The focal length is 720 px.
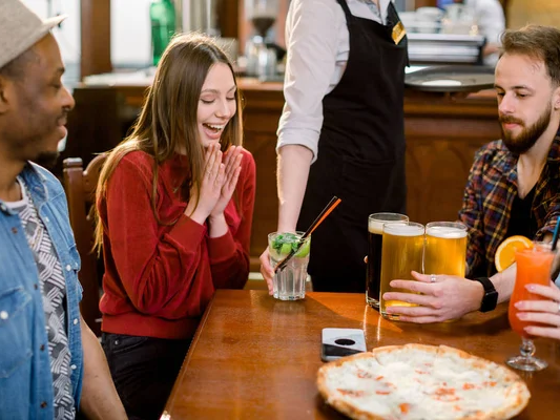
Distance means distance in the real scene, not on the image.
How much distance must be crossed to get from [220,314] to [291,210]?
1.57 ft

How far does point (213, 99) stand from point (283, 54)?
9.37 feet

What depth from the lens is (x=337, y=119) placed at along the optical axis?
7.40ft

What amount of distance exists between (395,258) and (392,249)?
0.02 metres

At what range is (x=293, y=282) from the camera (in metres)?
1.59

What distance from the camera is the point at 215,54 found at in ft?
6.03

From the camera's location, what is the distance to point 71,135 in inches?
143

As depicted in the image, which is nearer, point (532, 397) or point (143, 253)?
point (532, 397)

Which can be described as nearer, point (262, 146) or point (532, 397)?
point (532, 397)

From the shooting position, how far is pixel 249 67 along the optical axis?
165 inches

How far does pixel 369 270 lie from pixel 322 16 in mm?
794

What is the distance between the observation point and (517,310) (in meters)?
1.26

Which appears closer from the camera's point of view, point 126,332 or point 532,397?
point 532,397

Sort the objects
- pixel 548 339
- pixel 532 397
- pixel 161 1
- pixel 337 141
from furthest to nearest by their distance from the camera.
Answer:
pixel 161 1 → pixel 337 141 → pixel 548 339 → pixel 532 397

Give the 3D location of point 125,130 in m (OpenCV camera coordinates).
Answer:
(-0.79, -0.41, 3.64)

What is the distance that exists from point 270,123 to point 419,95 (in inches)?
26.6

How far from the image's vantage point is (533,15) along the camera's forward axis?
243 inches

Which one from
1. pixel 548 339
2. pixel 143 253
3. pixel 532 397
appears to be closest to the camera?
pixel 532 397

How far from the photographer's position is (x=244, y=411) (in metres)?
1.09

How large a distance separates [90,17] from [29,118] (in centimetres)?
299

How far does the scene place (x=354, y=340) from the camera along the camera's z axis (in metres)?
1.35

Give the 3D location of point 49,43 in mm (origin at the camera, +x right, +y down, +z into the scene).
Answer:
(-382, -277, 1184)

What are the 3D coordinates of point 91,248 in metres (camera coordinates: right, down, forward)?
(-0.54, 0.11, 2.03)
